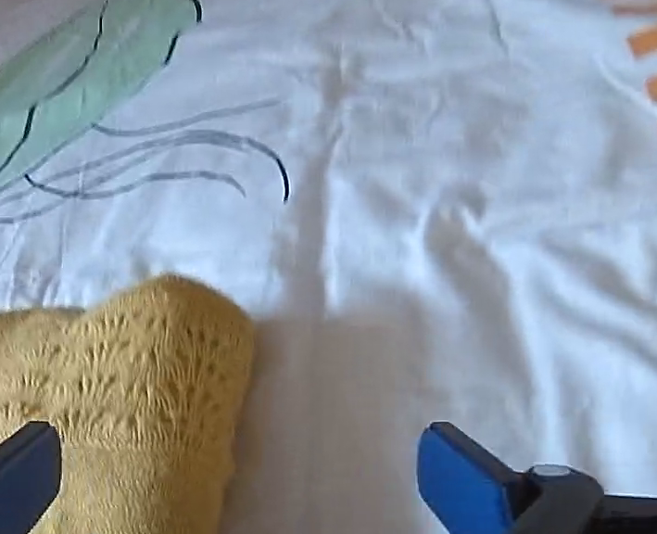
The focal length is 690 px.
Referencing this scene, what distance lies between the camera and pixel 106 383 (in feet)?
0.662

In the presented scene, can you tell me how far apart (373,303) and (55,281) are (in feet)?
0.542

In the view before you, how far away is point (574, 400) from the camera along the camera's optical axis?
0.195m

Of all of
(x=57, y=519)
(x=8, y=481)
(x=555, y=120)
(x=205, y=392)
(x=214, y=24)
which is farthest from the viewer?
(x=214, y=24)

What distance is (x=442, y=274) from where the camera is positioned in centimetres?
24.5

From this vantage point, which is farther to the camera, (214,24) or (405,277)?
(214,24)

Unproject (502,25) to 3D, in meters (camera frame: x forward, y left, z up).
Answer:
(0.344, -0.095, 0.127)

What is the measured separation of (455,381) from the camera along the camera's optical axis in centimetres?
21.2

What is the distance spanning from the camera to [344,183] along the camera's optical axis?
294 millimetres

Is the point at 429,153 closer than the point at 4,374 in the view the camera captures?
No

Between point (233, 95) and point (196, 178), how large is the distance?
2.66 inches

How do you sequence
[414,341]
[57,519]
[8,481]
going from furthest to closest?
[414,341]
[57,519]
[8,481]

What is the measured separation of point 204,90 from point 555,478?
1.114 ft

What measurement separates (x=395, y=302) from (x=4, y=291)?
0.675 feet

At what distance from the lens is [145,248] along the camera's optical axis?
310 millimetres

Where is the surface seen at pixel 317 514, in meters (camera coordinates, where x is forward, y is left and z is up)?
(0.191, 0.002, -0.071)

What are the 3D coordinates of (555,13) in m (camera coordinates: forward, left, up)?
(0.331, -0.121, 0.131)

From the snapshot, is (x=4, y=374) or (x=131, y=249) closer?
(x=4, y=374)

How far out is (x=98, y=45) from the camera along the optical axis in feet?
1.681

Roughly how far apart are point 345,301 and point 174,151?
157 millimetres

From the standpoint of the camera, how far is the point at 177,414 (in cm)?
19.2

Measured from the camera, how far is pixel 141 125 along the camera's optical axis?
386mm

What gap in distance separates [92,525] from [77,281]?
0.161 meters
